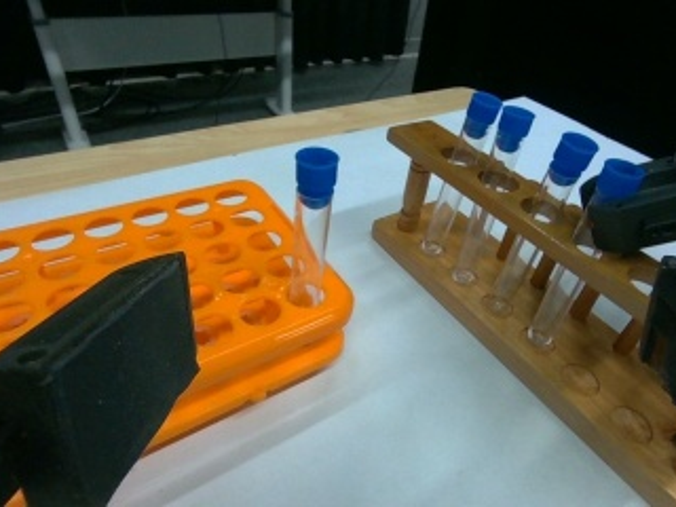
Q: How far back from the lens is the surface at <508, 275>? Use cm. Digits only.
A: 24.9
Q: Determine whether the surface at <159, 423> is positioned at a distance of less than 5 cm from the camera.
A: Nope.
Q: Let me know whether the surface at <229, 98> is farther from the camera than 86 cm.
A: Yep.
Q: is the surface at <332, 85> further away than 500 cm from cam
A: Nope.
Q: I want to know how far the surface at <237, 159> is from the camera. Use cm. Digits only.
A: 40.3
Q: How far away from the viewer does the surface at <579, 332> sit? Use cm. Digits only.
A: 25.4
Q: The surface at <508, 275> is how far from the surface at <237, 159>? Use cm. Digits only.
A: 25.5
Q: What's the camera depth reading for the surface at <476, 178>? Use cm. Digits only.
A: 24.0
